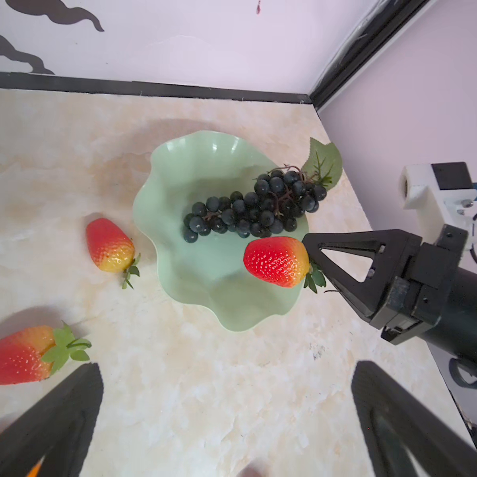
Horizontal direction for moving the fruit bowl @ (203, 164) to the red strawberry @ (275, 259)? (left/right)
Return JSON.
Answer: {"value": "right"}
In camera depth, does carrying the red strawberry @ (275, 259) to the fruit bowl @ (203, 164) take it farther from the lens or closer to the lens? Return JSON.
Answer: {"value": "farther"}
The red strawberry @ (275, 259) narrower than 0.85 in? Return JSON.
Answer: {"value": false}
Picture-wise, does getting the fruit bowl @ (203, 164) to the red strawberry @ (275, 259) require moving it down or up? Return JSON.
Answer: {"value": "down"}
